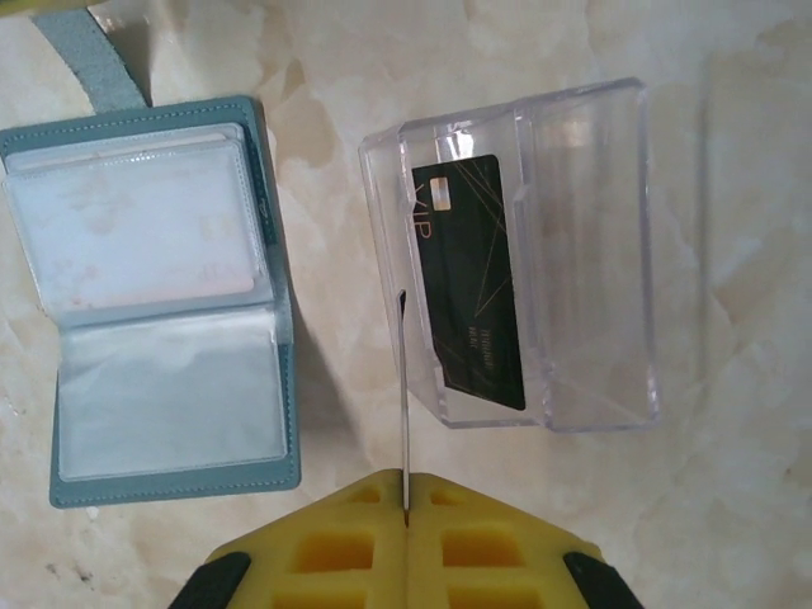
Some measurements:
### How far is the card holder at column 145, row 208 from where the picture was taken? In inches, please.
7.6 in

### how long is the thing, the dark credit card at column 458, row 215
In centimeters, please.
8.2 cm

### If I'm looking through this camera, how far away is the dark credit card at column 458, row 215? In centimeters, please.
16.0 cm

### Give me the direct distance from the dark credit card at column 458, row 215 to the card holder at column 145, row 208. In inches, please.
4.8 in

